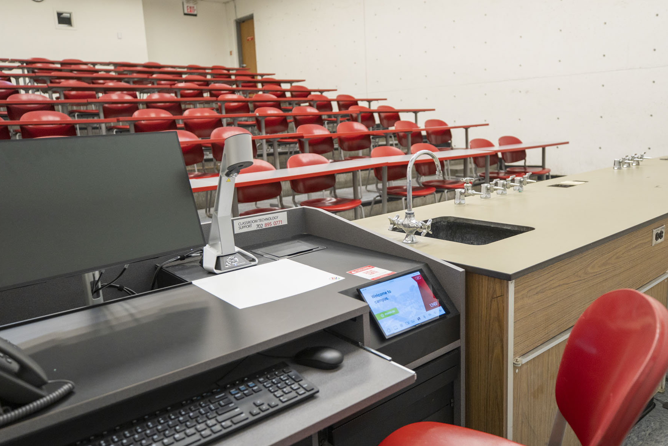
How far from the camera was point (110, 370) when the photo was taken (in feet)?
2.63

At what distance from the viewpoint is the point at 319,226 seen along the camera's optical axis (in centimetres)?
168

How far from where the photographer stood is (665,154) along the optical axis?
5119 millimetres

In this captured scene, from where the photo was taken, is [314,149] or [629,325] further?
[314,149]

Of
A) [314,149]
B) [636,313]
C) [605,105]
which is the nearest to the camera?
[636,313]

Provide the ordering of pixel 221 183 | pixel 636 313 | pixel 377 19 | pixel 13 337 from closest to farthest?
pixel 636 313 → pixel 13 337 → pixel 221 183 → pixel 377 19

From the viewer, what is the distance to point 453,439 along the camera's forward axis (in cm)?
100

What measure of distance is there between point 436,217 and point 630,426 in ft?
4.09

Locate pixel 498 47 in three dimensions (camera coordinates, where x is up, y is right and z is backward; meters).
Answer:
(2.30, 2.16, -6.29)

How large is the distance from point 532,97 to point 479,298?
218 inches

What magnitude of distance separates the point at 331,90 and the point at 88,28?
499 cm

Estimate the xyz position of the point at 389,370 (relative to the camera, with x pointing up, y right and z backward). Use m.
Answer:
(-0.28, 0.11, -0.94)

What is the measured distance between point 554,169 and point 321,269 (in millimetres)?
5560

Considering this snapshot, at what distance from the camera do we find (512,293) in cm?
119

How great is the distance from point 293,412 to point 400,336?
1.34ft

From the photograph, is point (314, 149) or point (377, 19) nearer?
point (314, 149)

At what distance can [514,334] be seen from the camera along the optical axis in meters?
1.23

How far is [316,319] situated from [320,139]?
3.64 meters

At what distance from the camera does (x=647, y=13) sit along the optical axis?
16.3 feet

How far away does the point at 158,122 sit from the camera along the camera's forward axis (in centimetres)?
444

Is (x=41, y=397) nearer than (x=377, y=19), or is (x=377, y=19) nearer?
(x=41, y=397)

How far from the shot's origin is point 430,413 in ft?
4.23

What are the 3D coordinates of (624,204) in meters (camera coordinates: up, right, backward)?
(0.07, 1.17, -1.93)
